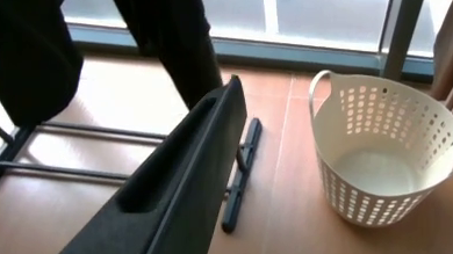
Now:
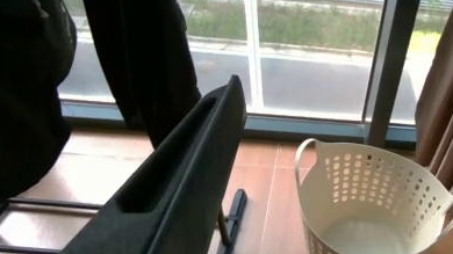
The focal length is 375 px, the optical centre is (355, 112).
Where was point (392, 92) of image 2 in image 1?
[410, 23]
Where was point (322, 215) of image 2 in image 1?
[335, 146]
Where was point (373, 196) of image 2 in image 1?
[387, 129]
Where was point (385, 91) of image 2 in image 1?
[403, 22]
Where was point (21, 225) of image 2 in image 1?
[50, 146]
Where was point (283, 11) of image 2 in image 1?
out of view
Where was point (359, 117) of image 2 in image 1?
[376, 48]
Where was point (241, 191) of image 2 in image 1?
[256, 120]
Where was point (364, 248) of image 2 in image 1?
[375, 179]
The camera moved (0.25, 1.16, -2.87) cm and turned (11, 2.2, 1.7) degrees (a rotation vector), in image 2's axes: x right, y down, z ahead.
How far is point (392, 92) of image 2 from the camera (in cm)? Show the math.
Same point in image 1: (410, 23)
Lens distortion: small
Without the rotation = (410, 23) rotated by (-11, -2.2, -1.7) degrees = (393, 96)
Parallax in y = 96 − 92 = 4 px, too small to triangulate
Estimated depth ≈ 126.1 cm
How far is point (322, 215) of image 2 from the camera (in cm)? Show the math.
Same point in image 1: (335, 146)
Lens distortion: small
Without the rotation = (335, 146) rotated by (-11, -2.2, -1.7) degrees = (322, 222)
Parallax in y = 222 − 215 = 7 px, too small to triangulate
Estimated depth ≈ 118.9 cm
